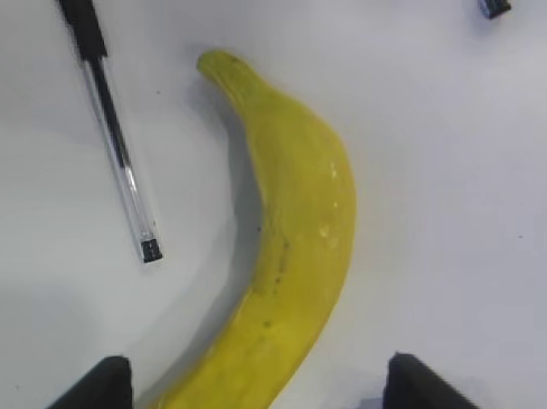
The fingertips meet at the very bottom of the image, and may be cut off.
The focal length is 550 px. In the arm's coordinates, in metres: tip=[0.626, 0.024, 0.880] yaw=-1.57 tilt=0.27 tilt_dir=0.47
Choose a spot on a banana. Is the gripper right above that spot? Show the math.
Banana: at (303, 172)
Where the gripper would land: (279, 318)
Gap right in the image ≈ 0.007 m
Gap up in the image ≈ 0.049 m
Image right, in the arm's axes = (cos(yaw), sin(yaw)) = (cos(-1.57), sin(-1.57)) = (0.001, -1.000)
Image up, in the arm's axes = (-sin(yaw), cos(yaw)) = (1.000, 0.001)
Move = gap right × image right + gap up × image up = 0.007 × (0.001, -1.000) + 0.049 × (1.000, 0.001) = (0.049, -0.007) m
Target = tip + move = (0.626, 0.024) + (0.049, -0.007) = (0.675, 0.017) m
Length of the move = √(0.049² + (-0.007)²) = 0.049 m
Lined up (within 0.02 m)? 0.049 ≥ 0.02, so no
